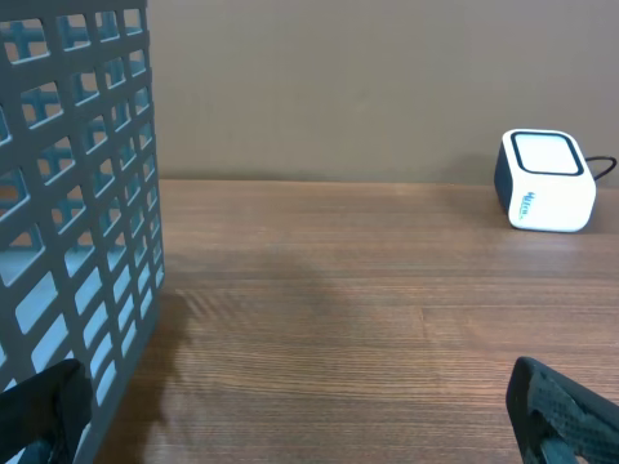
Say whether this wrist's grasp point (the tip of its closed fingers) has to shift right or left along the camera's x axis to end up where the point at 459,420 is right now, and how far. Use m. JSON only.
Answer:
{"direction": "right", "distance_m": 0.104}

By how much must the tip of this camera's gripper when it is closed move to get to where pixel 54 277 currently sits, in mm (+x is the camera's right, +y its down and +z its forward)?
(-105, -15, 78)

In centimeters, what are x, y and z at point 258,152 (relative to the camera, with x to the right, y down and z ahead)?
(-7.7, -11.9, 62.9)

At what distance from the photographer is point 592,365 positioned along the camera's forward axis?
324 mm

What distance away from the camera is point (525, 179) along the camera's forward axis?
0.48m

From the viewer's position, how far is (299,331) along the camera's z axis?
1.161ft

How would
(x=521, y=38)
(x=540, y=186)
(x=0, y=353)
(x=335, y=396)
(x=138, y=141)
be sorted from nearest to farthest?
(x=0, y=353), (x=138, y=141), (x=335, y=396), (x=540, y=186), (x=521, y=38)

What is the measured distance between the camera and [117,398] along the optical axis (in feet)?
0.90

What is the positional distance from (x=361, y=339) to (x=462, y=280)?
136 mm

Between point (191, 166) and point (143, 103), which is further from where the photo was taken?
point (191, 166)

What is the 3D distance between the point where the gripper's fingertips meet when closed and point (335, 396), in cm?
22.1

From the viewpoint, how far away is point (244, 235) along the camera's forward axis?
19.41 inches

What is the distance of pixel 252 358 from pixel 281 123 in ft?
1.24

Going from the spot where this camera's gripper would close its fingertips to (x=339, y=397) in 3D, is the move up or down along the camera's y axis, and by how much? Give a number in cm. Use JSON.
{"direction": "down", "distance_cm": 8.4}

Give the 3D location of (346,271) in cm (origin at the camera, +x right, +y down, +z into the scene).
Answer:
(3.7, 4.0, 43.1)

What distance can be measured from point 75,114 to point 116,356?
5.89 inches

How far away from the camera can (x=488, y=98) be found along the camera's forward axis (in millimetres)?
576

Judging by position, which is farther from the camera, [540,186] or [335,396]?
[540,186]

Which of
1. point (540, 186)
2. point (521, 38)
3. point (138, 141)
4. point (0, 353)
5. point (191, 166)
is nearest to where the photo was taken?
point (0, 353)

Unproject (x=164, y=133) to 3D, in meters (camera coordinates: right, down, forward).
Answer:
(-0.217, -0.148, 0.620)

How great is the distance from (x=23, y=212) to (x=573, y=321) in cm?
40.8

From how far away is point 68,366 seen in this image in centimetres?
8.7

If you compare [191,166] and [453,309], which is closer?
[453,309]

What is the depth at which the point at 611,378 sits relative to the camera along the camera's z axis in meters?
0.31

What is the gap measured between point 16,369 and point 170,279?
10.65 inches

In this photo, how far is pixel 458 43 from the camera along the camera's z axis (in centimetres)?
54.3

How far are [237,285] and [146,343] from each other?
107 mm
